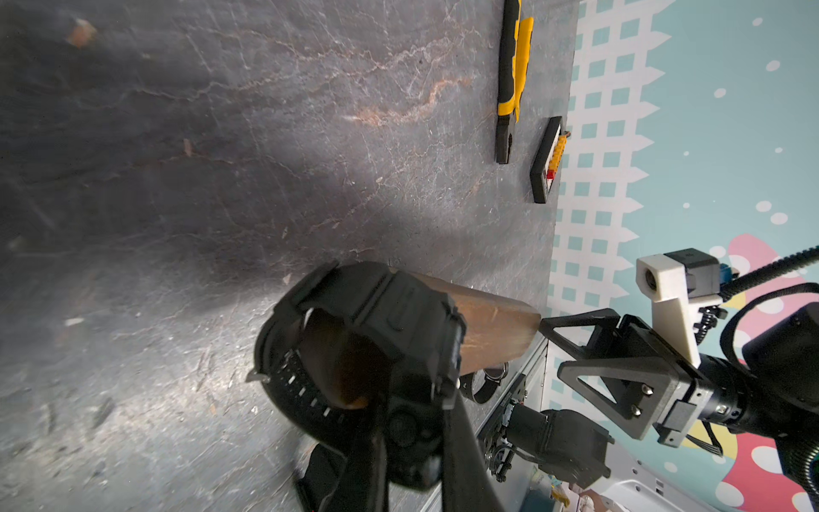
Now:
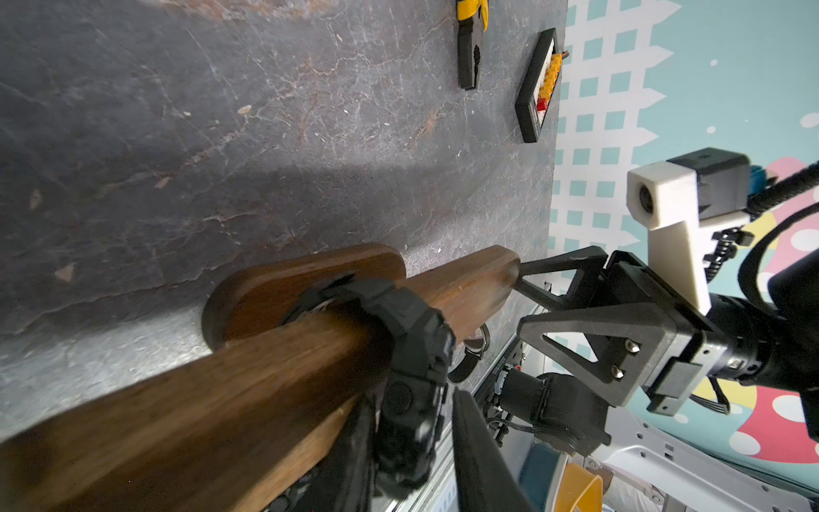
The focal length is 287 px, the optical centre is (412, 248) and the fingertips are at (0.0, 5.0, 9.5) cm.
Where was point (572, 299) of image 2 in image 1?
[592, 350]
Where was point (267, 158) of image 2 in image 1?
[385, 211]
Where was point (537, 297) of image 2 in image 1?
[564, 345]
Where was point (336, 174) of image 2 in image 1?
[418, 224]
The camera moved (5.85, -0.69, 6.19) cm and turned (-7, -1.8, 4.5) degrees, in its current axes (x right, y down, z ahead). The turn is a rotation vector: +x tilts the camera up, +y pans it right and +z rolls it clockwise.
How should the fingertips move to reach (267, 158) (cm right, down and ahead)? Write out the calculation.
Same point in image 1: (385, 211)
Lens distortion: small
With the camera's turn undone = (385, 211) rotated by (7, 1.8, -4.5) degrees = (389, 177)
Shift in x = 389 − 267 = 122 px
Pixels from centre = 389 − 412 = -23 px
Depth = (focal length × move right − pixels from centre × move ahead) ÷ shift = (287 × 5.85 − (-23) × 6.19) ÷ 122 = (1678.95 − (-142.37)) ÷ 122 = 1821.32 ÷ 122 = 14.9 cm
Right of the camera ≈ -7.6 cm
Down from the camera ≈ -4.4 cm
From the fingertips = (right, down, depth) − fingertips = (-7.6, -4.4, 14.9) − (0.0, 5.0, 9.5) = (-7.6, -9.4, 5.4) cm
Would the fingertips close on that exact spot? no
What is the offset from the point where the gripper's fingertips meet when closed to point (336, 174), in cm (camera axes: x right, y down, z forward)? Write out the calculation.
Same point in image 1: (418, 224)
Lens distortion: small
With the camera's turn undone = (418, 224) rotated by (7, 1.8, -4.5) degrees = (424, 187)
Shift in x = 424 − 336 = 88 px
Pixels from centre = 424 − 412 = 12 px
Depth = (focal length × move right − pixels from centre × move ahead) ÷ shift = (287 × 5.85 − 12 × 6.19) ÷ 88 = (1678.95 − 74.28) ÷ 88 = 1604.67 ÷ 88 = 18.2 cm
Right of the camera ≈ -4.9 cm
Down from the camera ≈ -4.4 cm
From the fingertips = (right, down, depth) − fingertips = (-4.9, -4.4, 18.2) − (0.0, 5.0, 9.5) = (-4.9, -9.4, 8.7) cm
Would the fingertips close on that exact spot? no
